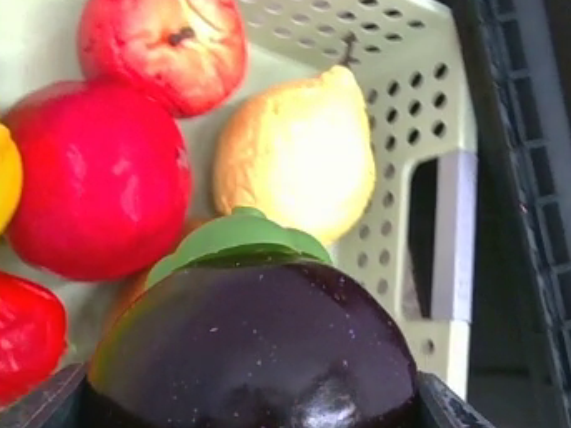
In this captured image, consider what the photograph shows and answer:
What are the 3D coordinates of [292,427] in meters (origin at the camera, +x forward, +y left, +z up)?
(0.110, -0.001, -0.033)

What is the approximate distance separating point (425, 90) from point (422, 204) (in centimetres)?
5.5

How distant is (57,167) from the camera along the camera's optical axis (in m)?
0.238

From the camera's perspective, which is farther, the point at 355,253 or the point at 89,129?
the point at 355,253

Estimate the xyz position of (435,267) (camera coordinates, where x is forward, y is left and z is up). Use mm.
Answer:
(326, -68, -25)

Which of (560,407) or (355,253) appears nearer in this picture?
(560,407)

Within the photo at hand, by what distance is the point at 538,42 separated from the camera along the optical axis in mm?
309

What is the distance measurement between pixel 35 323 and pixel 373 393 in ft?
0.534

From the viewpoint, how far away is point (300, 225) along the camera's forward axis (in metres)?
0.304

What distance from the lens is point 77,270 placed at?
0.254 m

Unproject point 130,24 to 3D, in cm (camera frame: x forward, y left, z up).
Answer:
(27.2, 5.8, 7.0)

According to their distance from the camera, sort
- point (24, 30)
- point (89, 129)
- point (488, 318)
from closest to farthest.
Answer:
point (89, 129) < point (24, 30) < point (488, 318)

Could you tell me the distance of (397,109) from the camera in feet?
1.206

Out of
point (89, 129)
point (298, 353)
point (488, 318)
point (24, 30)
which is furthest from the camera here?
point (488, 318)

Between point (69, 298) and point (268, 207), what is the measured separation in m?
0.090

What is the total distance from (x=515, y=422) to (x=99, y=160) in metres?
0.240

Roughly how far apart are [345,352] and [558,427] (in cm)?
24.1

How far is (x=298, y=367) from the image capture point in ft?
0.374

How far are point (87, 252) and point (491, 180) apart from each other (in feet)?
0.608

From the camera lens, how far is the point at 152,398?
0.375 feet

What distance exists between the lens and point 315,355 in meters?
0.116

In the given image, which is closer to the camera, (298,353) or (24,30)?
(298,353)

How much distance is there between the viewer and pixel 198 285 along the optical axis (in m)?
0.125
